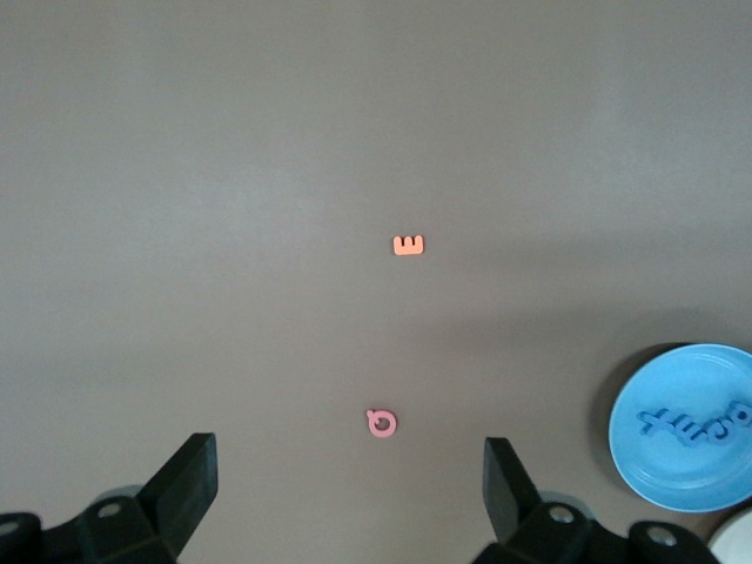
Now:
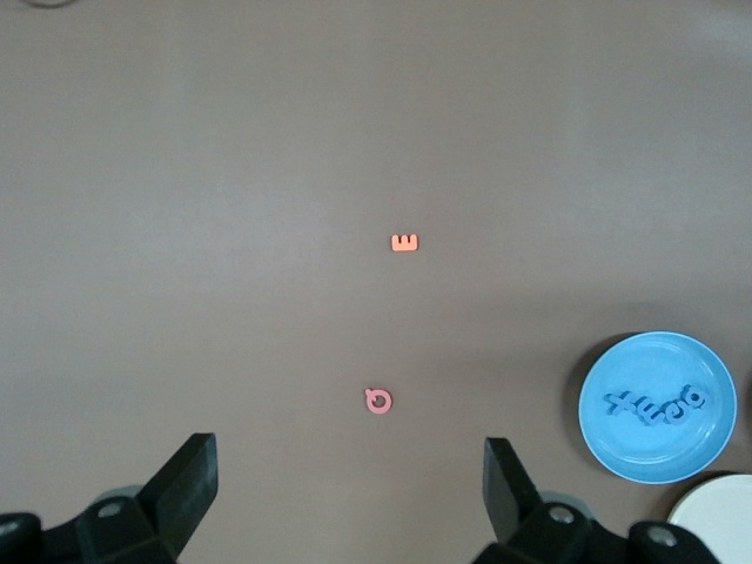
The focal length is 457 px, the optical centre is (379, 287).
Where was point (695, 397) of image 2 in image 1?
[742, 415]
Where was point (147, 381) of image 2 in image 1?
[122, 404]
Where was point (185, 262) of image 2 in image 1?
[156, 271]
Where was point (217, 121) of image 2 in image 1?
[185, 104]
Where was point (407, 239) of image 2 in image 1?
[411, 241]
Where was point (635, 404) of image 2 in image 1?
[672, 424]
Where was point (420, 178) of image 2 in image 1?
[425, 167]
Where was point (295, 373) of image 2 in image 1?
[287, 393]
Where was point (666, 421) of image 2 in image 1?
[708, 441]
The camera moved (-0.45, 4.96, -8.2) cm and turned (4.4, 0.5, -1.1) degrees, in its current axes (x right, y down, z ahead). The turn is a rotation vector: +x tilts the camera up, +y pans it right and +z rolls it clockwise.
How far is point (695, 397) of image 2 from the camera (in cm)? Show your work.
In image 1: (742, 415)
Lens distortion: small
Corrected for the turn = (742, 415) rotated by (-4.4, -0.5, 1.1) degrees = (742, 460)
Parallax in y = 460 - 397 = 63 px
Pixels from centre = 460 - 287 = 173 px
Depth = (focal length × move down - pixels from centre × move ahead) / parallax = (457 × 4.96 - 173 × (-8.2)) / 63 = (2266.72 - (-1418.6)) / 63 = 3685.32 / 63 = 58.5 cm
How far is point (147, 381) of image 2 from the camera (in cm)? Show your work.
In image 1: (122, 404)
Lens distortion: small
Corrected for the turn = (122, 404) rotated by (-4.4, -0.5, 1.1) degrees = (108, 438)
Parallax in y = 438 - 381 = 57 px
Pixels from centre = 438 - 287 = 151 px
Depth = (focal length × move down - pixels from centre × move ahead) / parallax = (457 × 4.96 - 151 × (-8.2)) / 57 = (2266.72 - (-1238.2)) / 57 = 3504.92 / 57 = 61.5 cm
